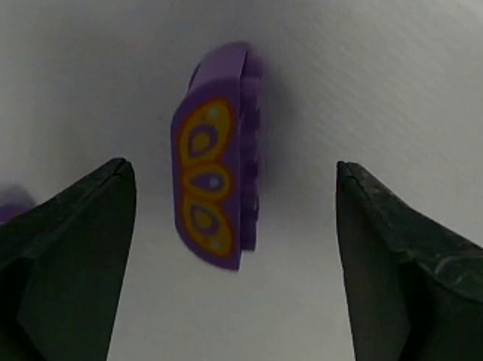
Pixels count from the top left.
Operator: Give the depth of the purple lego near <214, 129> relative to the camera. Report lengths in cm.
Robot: approximately 15.8 cm
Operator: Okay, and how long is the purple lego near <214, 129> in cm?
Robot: approximately 6.5 cm
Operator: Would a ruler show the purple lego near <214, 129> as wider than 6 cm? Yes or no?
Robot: no
